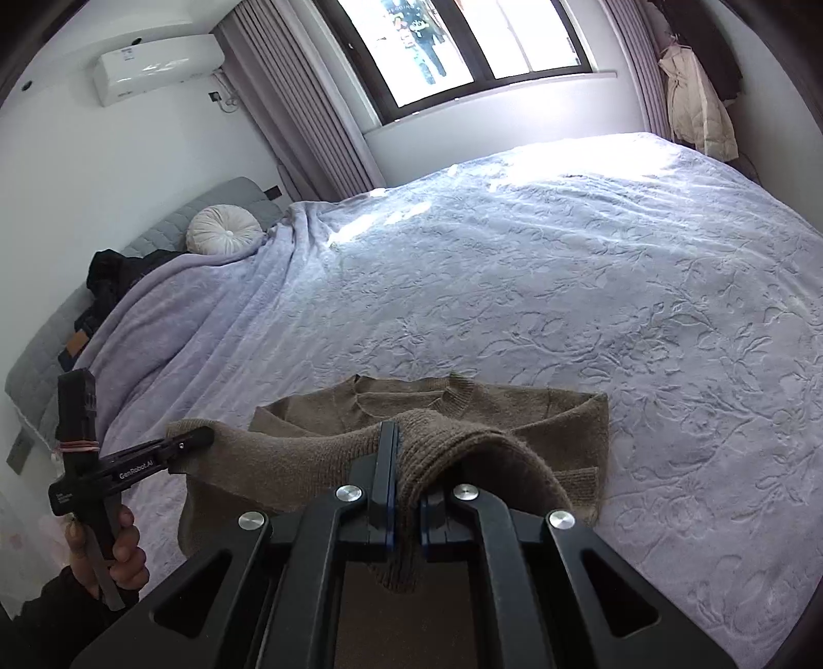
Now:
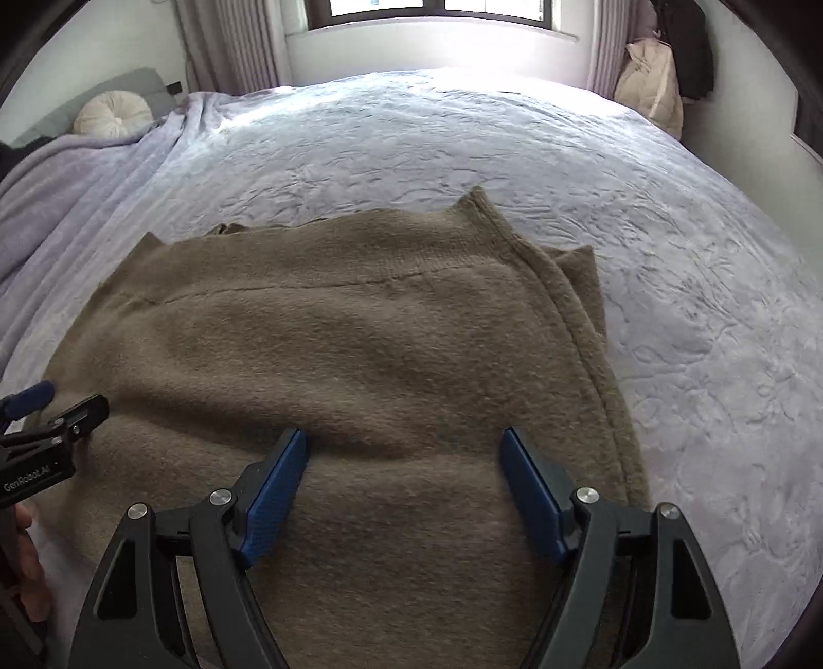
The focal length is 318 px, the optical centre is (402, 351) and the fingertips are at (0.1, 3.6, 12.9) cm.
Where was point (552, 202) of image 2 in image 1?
[595, 339]
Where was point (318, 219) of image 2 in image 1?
[425, 379]
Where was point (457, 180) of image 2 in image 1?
[525, 327]
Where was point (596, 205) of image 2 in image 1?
[633, 330]
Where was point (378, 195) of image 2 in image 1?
[468, 350]
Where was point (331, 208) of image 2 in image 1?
[434, 364]
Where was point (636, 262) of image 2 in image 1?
[657, 387]
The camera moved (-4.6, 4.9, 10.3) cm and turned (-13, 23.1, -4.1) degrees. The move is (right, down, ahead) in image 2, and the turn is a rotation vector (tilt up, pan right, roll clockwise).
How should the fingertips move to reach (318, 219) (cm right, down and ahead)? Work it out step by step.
In image 1: (425, 379)
Lens distortion: too large to triangulate
Depth ≈ 22.0 cm
Right of the camera ≈ -6.3 cm
Down from the camera ≈ -10.0 cm
From the fingertips = (right, down, depth) - fingertips = (-6.3, -10.0, 22.0) - (0.1, 3.6, 12.9) = (-6.4, -13.6, 9.1) cm
Between the fingers? no
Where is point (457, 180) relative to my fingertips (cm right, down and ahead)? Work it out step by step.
In image 1: (525, 327)
Lens distortion: too large to triangulate
Depth ≈ 24.6 cm
Right of the camera ≈ 4.9 cm
Down from the camera ≈ -15.0 cm
From the fingertips = (right, down, depth) - fingertips = (4.9, -15.0, 24.6) - (0.1, 3.6, 12.9) = (4.8, -18.6, 11.7) cm
Between the fingers? no
